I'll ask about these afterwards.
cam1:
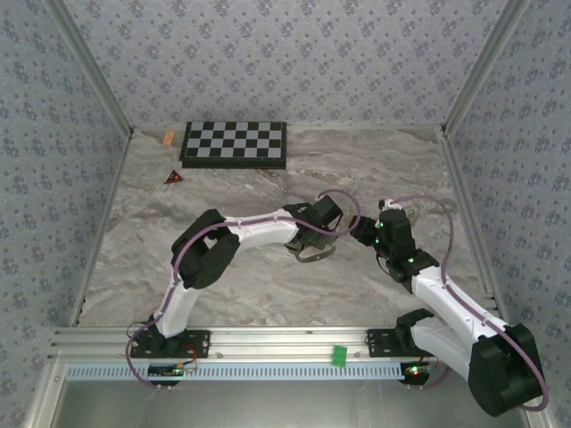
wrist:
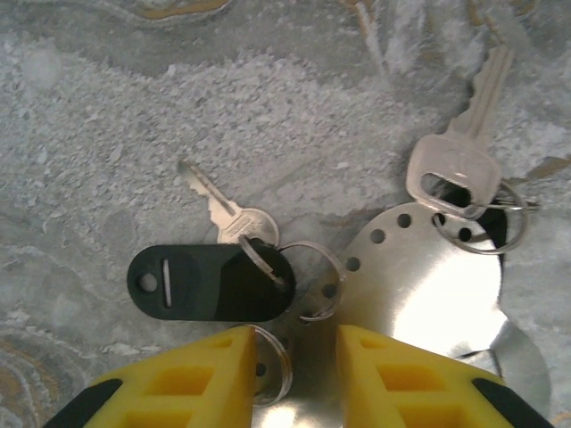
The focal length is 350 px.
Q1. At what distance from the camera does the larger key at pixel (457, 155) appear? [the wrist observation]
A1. 10.2 cm

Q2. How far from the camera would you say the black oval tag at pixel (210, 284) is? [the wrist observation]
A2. 9.7 cm

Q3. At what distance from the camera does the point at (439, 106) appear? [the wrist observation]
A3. 10.2 cm

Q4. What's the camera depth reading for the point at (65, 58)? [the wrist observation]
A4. 10.5 cm

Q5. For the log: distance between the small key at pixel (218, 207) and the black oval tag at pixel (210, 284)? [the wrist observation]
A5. 2.2 cm

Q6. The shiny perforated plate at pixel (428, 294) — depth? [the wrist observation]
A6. 9.9 cm

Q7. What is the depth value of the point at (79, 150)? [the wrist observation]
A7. 10.4 cm

